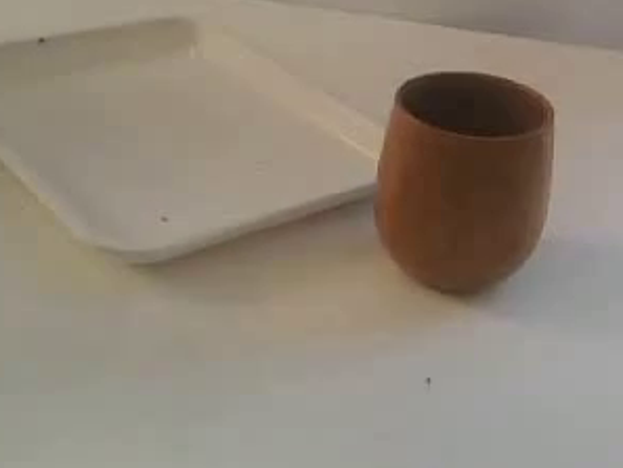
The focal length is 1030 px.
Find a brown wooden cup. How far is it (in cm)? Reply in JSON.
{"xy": [464, 162], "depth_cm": 39.8}
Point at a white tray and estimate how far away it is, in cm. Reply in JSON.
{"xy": [162, 139], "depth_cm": 53.6}
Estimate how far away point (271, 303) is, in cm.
42.7
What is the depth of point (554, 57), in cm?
68.7
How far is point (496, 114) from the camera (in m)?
0.446
